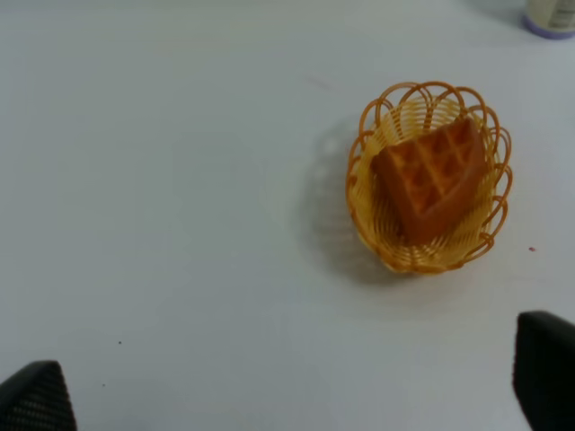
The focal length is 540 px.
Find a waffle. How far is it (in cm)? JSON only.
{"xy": [433, 176], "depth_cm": 39.2}
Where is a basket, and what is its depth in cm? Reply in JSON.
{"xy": [368, 211], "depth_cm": 40.4}
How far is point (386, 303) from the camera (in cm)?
38.5
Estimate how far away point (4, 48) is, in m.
0.56
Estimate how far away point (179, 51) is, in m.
0.56
